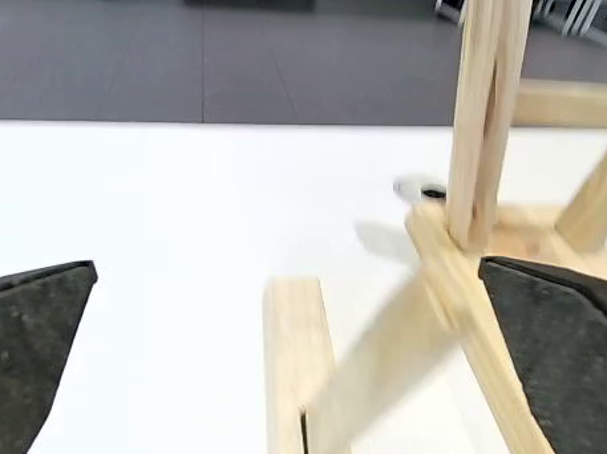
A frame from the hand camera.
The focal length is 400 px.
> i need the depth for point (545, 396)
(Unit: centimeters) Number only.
7.1
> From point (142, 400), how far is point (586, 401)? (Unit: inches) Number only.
8.3
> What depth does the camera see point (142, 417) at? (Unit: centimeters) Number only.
20.5
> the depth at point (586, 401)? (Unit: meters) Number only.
0.061
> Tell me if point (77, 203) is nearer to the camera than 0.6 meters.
Yes
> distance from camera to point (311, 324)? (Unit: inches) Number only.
10.1
